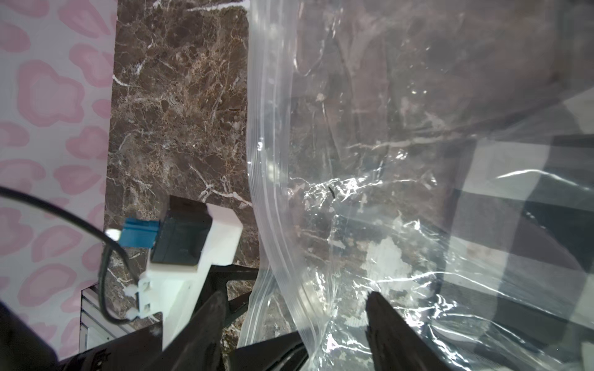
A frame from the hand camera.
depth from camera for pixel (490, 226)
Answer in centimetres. Close to 18.0 cm.
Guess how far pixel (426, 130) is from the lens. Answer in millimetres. 193 mm, roughly.
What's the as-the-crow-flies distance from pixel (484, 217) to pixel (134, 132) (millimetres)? They're about 470 mm apart.
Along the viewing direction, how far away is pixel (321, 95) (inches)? That's 8.9 in.
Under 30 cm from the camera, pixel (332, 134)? yes
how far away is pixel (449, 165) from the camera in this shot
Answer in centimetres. I'd estimate 18.9 cm.
